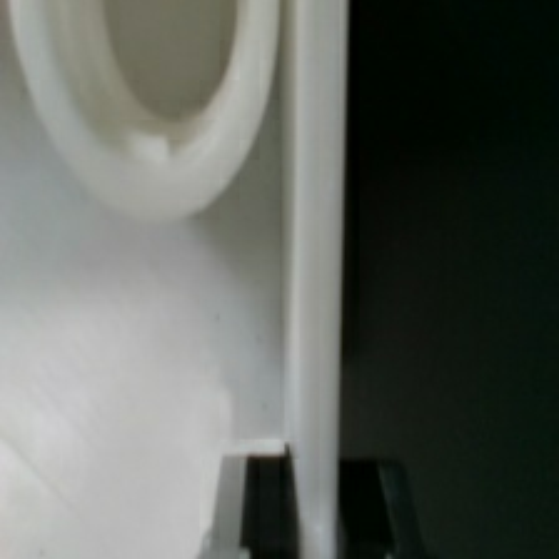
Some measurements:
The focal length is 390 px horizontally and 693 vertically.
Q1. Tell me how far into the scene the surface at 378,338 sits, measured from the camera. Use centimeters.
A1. 10.3 centimeters

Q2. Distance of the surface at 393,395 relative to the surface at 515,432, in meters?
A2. 0.038 meters

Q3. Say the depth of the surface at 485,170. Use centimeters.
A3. 9.8 centimeters

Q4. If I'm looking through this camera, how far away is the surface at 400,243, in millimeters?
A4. 99 millimeters

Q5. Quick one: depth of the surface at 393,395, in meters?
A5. 0.107 meters

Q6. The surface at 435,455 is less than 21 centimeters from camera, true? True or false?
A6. true

